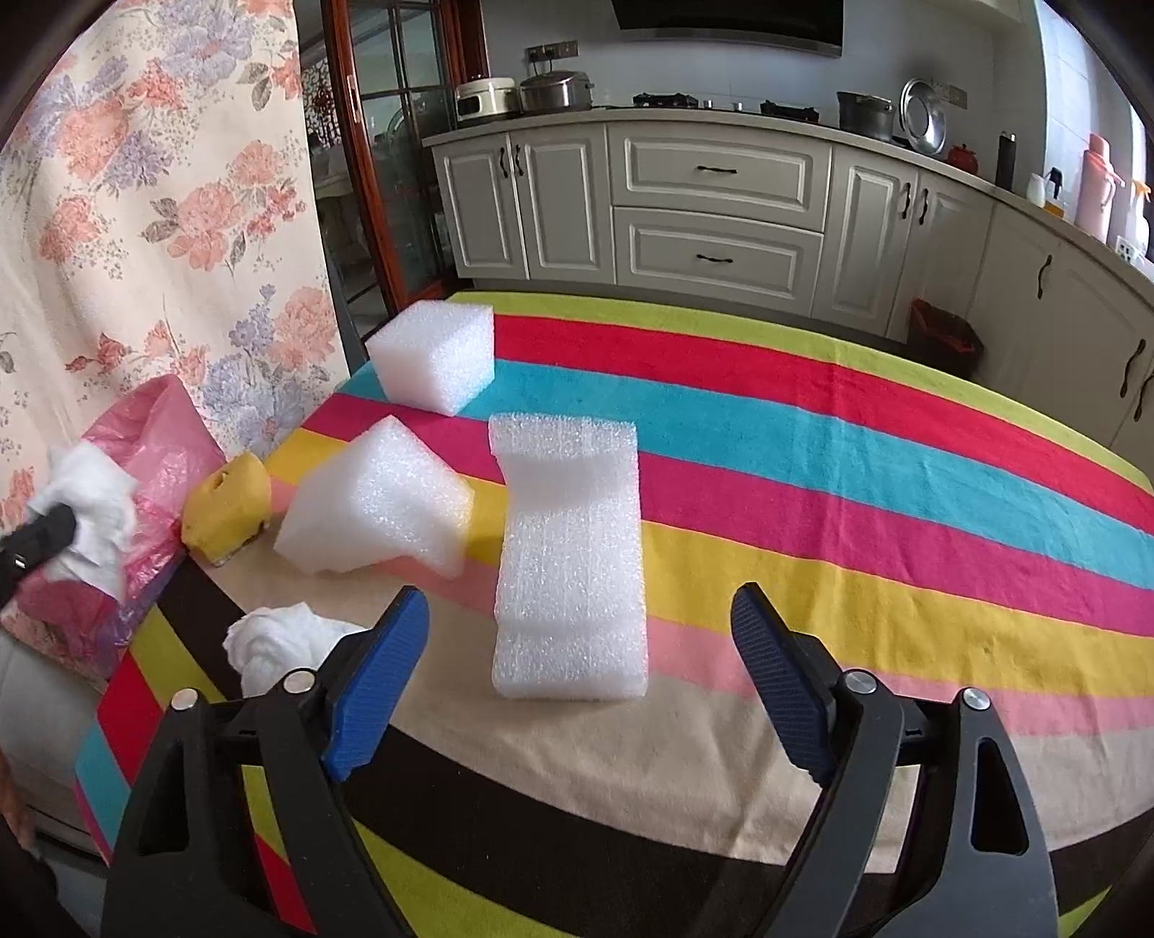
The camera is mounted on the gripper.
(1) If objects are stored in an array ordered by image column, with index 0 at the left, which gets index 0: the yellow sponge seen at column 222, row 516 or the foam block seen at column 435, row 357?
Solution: the yellow sponge
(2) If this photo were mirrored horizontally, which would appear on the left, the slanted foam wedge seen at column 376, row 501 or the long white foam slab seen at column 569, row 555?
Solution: the long white foam slab
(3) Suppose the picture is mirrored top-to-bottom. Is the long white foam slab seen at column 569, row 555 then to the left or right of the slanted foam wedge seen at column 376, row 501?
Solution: right
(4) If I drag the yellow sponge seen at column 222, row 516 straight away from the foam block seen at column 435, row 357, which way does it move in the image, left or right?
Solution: left
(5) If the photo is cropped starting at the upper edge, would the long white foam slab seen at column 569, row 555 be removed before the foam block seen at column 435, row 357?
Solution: no
